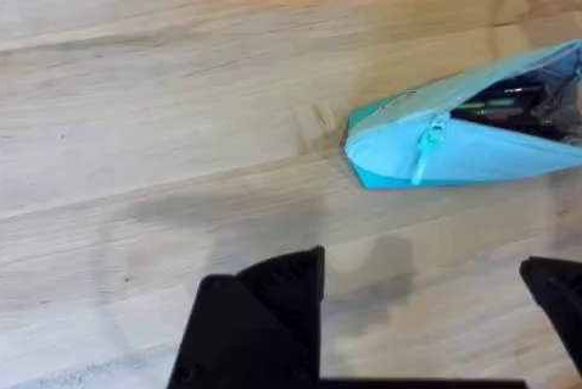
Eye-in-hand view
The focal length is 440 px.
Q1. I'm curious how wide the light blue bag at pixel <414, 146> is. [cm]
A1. 10.1 cm

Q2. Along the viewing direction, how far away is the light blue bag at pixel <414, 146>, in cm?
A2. 37.4 cm

